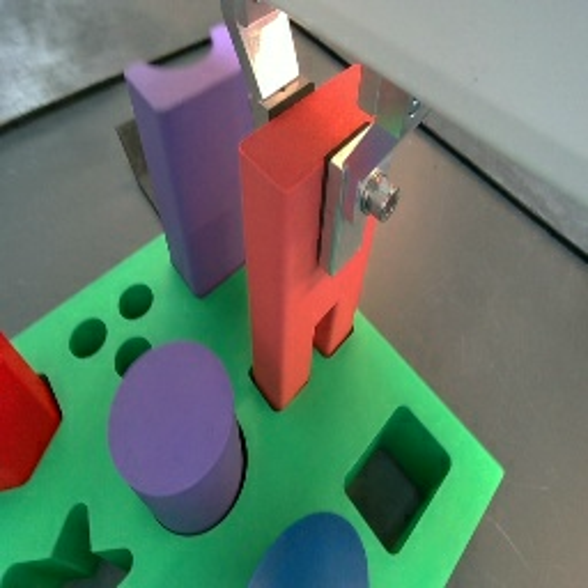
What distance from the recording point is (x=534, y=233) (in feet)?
1.133

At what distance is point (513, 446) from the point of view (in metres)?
0.245

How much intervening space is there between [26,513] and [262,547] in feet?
0.373

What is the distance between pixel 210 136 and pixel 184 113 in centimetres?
1.8

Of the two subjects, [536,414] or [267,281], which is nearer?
[267,281]

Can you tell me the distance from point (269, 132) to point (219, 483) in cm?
10.4

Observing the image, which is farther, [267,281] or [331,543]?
[267,281]

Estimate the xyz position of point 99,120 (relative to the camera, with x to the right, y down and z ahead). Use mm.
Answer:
(-213, -150, 405)

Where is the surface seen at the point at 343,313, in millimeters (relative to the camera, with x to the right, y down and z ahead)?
(31, 7, 200)

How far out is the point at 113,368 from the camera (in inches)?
8.14

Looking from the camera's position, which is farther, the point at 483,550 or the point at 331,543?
the point at 483,550

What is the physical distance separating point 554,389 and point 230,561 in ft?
0.827

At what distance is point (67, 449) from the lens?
0.606 ft

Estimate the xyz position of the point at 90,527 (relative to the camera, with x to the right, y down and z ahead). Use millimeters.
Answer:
(-93, 82, 168)

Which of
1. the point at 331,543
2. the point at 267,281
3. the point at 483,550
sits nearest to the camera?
the point at 331,543

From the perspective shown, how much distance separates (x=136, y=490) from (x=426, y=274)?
26.5cm

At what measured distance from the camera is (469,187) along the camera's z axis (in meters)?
0.374

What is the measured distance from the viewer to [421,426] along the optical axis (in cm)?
20.0

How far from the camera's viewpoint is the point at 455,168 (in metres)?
0.387

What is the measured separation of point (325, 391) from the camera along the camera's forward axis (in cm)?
20.6

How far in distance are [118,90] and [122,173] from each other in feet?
0.409

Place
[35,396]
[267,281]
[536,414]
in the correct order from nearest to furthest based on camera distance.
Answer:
[267,281] < [35,396] < [536,414]

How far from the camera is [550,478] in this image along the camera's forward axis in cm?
23.6
